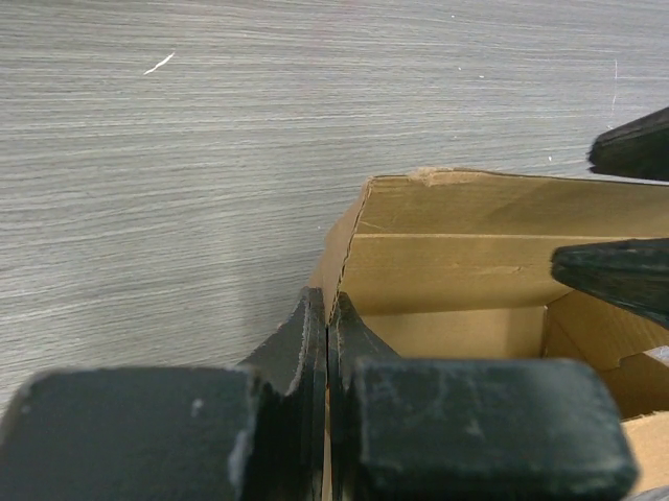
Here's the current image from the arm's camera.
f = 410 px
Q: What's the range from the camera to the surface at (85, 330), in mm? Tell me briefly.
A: It's about 203 mm away.
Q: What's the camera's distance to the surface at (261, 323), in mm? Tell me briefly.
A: Around 231 mm.
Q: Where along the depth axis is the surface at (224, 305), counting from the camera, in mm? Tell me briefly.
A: It's 228 mm away.
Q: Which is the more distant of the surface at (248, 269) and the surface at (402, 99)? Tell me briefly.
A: It's the surface at (402, 99).
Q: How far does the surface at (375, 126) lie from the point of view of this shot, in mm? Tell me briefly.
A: The surface at (375, 126) sits about 298 mm away.
